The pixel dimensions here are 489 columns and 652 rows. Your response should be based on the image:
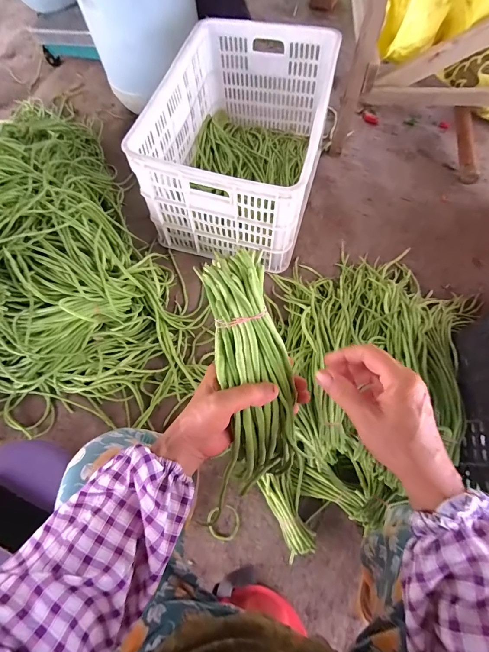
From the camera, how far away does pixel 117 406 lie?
798 mm

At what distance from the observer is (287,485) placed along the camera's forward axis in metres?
0.67

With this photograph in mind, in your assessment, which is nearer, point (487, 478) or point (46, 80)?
point (487, 478)

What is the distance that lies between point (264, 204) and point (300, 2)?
1.55 meters

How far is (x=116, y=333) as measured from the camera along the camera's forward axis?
0.82 metres

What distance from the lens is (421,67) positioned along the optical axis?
35.57 inches

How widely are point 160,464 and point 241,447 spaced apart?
0.277 ft

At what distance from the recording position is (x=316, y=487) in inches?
26.65

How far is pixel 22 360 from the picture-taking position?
0.77 m

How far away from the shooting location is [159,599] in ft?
1.05

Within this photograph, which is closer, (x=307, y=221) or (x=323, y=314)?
(x=323, y=314)

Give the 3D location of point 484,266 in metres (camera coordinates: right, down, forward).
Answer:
(0.690, -0.170, 0.904)

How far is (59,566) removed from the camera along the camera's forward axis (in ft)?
0.84

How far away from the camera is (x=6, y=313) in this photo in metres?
0.71

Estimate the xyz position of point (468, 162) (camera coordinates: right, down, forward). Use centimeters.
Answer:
(70.0, -51.1, 98.3)

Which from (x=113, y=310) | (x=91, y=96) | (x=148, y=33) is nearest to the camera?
(x=113, y=310)

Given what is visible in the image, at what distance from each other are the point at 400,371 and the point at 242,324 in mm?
139

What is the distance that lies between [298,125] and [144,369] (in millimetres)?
967

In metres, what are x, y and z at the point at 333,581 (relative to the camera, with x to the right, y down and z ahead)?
(0.177, 0.508, 0.625)

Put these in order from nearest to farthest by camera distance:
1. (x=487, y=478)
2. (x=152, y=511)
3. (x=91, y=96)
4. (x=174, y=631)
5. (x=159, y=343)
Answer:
(x=152, y=511) → (x=174, y=631) → (x=487, y=478) → (x=159, y=343) → (x=91, y=96)

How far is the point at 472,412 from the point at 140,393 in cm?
74.5

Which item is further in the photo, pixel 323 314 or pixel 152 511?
pixel 323 314

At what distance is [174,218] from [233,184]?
24.4 cm
